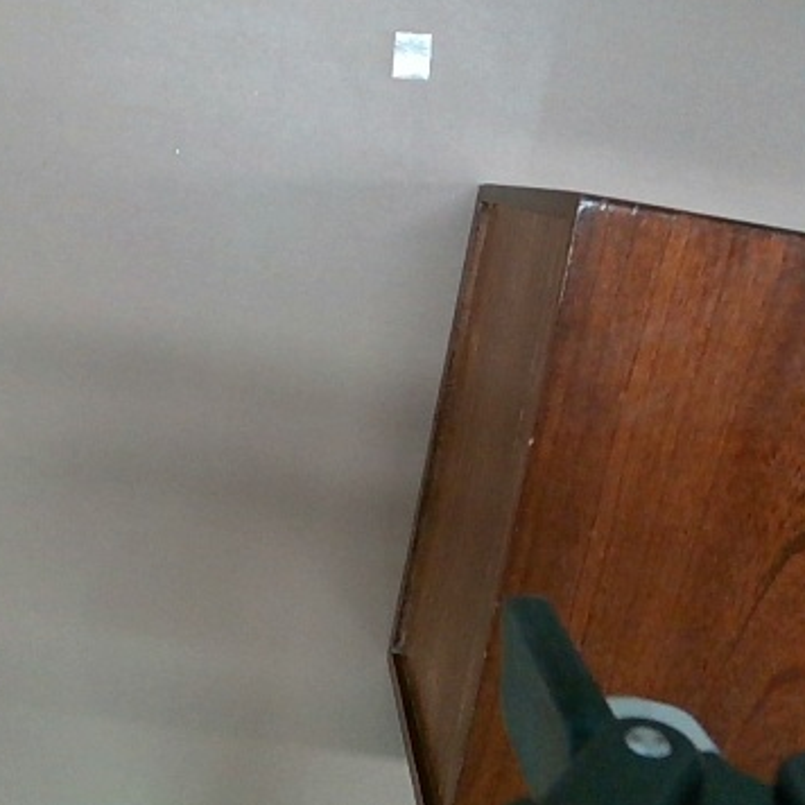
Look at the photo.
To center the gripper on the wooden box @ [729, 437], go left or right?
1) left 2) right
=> 2)
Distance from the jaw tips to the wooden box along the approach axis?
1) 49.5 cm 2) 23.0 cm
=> 2)
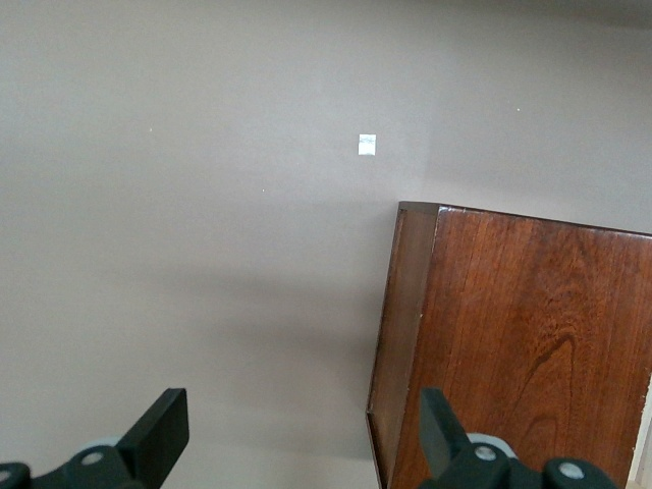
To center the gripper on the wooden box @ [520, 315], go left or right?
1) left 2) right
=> 2)
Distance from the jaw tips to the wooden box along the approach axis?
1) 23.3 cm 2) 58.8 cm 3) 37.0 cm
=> 1)
